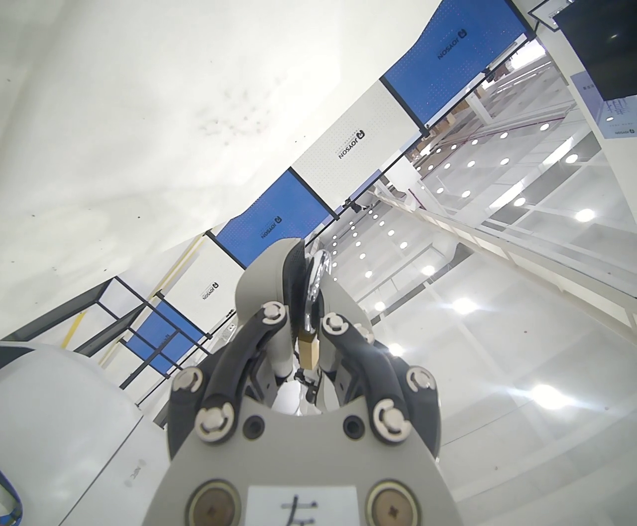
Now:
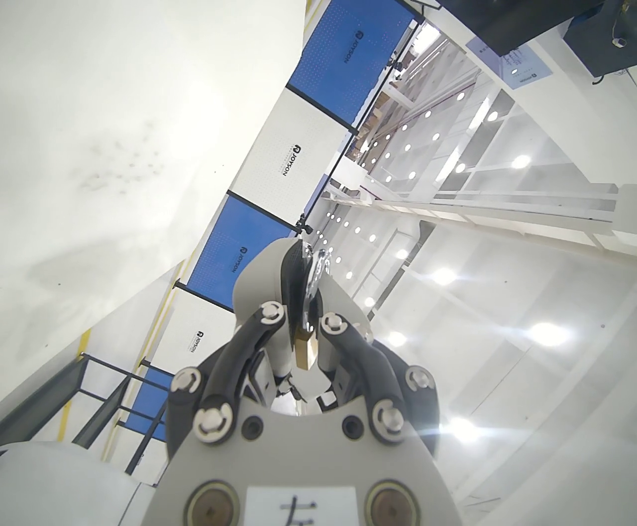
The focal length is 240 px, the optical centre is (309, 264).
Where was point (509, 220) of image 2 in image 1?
[552, 272]
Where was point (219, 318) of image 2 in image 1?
[236, 276]
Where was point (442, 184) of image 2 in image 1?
[495, 212]
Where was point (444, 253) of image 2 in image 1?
[472, 282]
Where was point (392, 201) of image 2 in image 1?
[436, 215]
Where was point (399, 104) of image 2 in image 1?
[476, 116]
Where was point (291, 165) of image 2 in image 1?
[350, 149]
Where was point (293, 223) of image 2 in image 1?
[333, 208]
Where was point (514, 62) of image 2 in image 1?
[616, 110]
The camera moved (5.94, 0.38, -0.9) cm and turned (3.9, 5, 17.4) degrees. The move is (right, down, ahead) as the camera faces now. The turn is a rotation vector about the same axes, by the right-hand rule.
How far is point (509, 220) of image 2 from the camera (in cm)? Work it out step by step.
Same point in image 1: (552, 272)
Lens distortion: too large to triangulate
Estimated depth ≈ 607.1 cm
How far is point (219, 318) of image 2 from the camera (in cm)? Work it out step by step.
Same point in image 1: (236, 276)
Lens distortion: small
Corrected for the turn = (236, 276) rotated by (-3.9, -5, -17.4) degrees = (222, 318)
Parallax in x = 222 - 219 = 3 px, too small to triangulate
Estimated depth ≈ 374.4 cm
